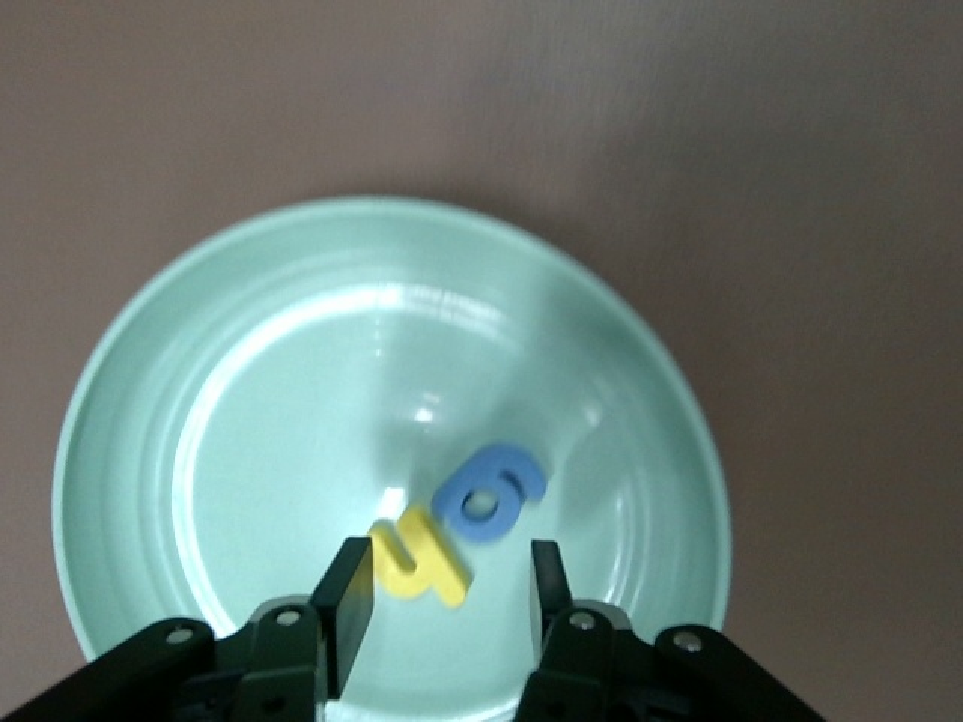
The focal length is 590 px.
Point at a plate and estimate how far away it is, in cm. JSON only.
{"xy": [292, 387], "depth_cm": 18.8}
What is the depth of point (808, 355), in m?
0.175
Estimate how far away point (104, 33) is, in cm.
18.6
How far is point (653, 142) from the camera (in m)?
0.173
